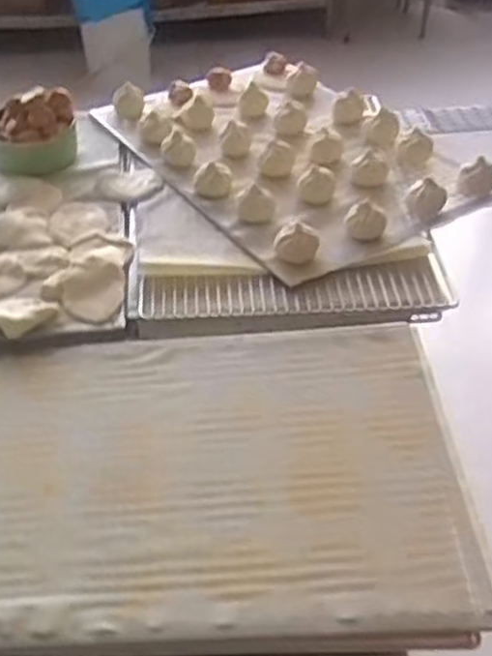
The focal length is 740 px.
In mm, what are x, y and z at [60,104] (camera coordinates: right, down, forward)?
(-293, -344, 1202)

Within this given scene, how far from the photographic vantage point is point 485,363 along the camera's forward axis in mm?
2038

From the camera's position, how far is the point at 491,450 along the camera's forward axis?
1825 mm

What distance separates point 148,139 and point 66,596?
83.1 cm

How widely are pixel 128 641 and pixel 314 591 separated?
0.17 metres

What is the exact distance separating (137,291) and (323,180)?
33.5 centimetres

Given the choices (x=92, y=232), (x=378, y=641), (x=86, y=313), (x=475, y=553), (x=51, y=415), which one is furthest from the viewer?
(x=92, y=232)

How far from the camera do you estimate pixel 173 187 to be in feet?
3.85

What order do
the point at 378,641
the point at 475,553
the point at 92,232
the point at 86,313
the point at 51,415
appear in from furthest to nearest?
the point at 92,232 → the point at 86,313 → the point at 51,415 → the point at 475,553 → the point at 378,641

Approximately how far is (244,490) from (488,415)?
132.5 cm

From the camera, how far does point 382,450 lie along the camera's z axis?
781mm

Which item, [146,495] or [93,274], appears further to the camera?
[93,274]

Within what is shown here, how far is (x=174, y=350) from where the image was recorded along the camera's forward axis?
2.929ft

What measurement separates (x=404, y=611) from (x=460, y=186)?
69.9cm

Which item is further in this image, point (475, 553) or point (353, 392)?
point (353, 392)

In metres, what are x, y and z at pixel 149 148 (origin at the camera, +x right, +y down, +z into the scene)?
(-0.159, -0.286, 1.249)

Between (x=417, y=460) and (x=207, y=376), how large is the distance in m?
0.25

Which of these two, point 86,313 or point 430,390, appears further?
point 86,313

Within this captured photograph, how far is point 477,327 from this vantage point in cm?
213.1

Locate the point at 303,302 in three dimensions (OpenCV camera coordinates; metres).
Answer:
(0.072, -0.030, 0.969)

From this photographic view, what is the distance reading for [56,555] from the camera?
676 mm

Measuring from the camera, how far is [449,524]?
27.68 inches

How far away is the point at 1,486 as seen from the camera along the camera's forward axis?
2.426 ft
